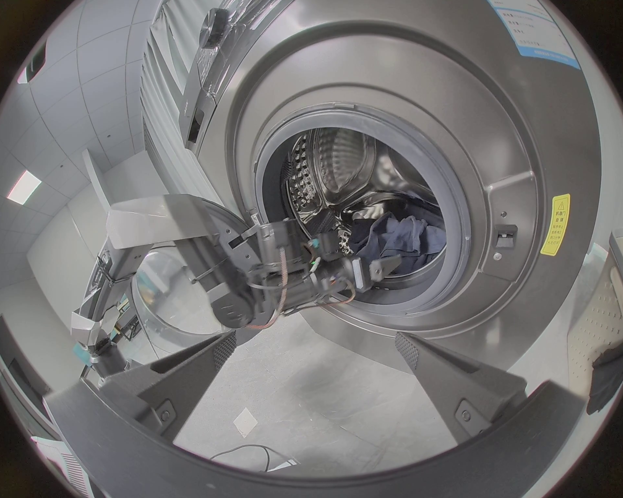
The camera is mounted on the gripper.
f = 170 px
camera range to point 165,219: 16.5 centimeters
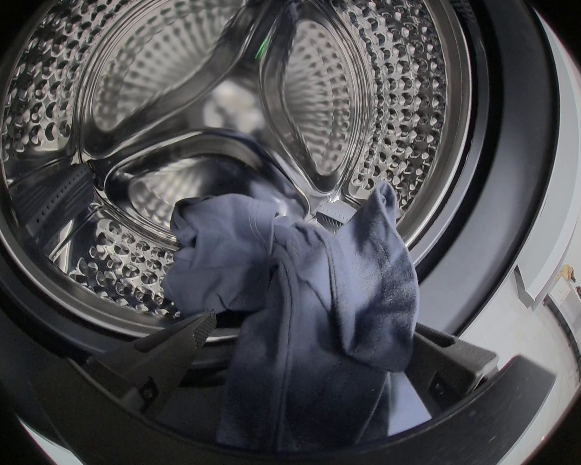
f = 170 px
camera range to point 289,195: 30.4 centimeters
